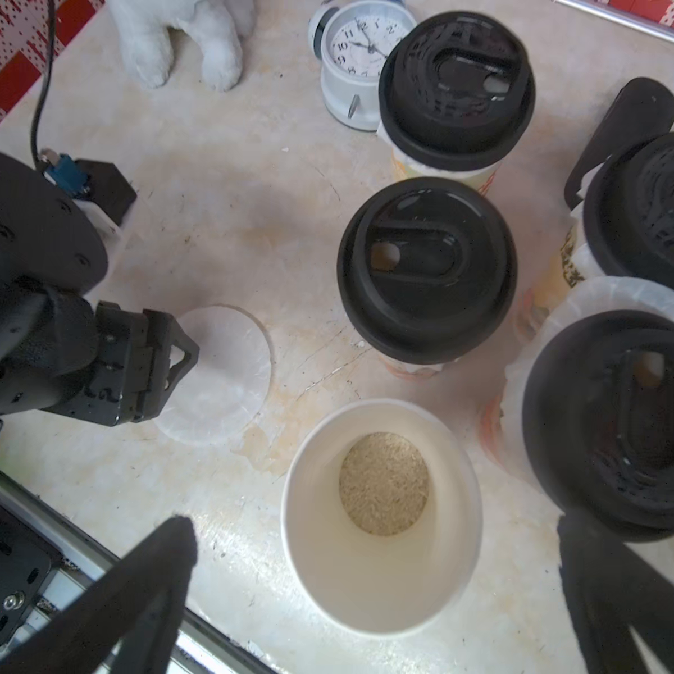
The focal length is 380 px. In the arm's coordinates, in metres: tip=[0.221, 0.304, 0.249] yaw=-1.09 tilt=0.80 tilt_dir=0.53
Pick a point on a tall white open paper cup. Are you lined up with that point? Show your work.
Tall white open paper cup: at (447, 559)
Where the gripper would land if lowered vertically: (388, 499)
Error right in the image ≈ 0.030 m
Error up in the image ≈ -0.020 m
Image right, in the arm's axes = (cos(yaw), sin(yaw)) = (cos(-1.09), sin(-1.09)) = (0.462, -0.887)
Image up, in the arm's axes = (-sin(yaw), cos(yaw)) = (0.887, 0.462)
Move = error right × image right + error up × image up = 0.030 × (0.462, -0.887) + (-0.020) × (0.887, 0.462) = (-0.004, -0.036) m
New position = tip + move = (0.221, 0.304) + (-0.004, -0.036) = (0.217, 0.268) m
Distance to move = √((-0.004)² + (-0.036)²) = 0.036 m
Lined up (within 0.02 m)? 0.036 ≥ 0.02, so no
